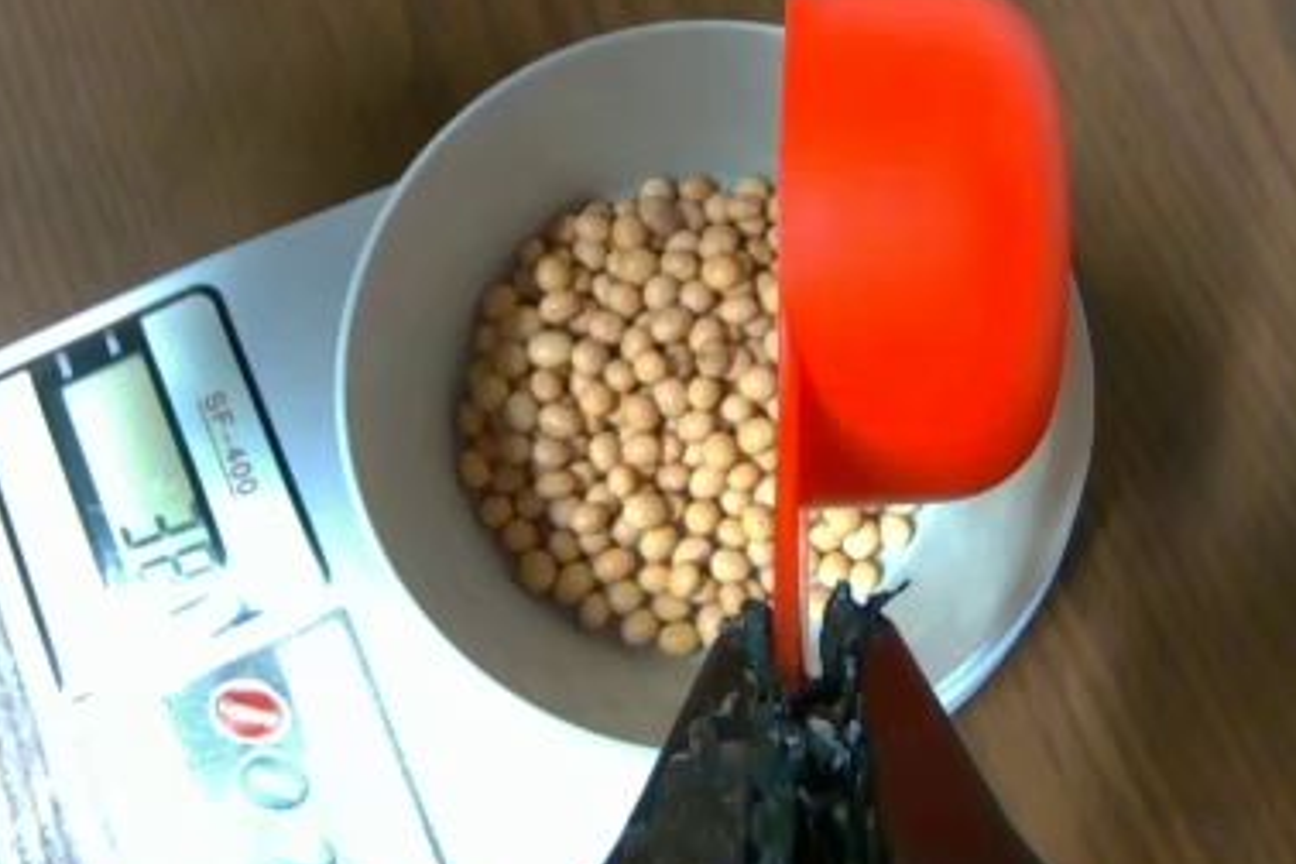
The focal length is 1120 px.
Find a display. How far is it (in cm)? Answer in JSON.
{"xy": [135, 461], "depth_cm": 22.4}
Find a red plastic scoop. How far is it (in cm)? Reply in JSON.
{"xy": [917, 121], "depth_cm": 10.3}
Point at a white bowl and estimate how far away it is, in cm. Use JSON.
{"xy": [636, 104], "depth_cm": 20.2}
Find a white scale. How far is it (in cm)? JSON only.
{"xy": [317, 786], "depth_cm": 21.1}
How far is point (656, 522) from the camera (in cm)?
20.1
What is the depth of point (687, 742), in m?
0.078
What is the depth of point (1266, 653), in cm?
26.1
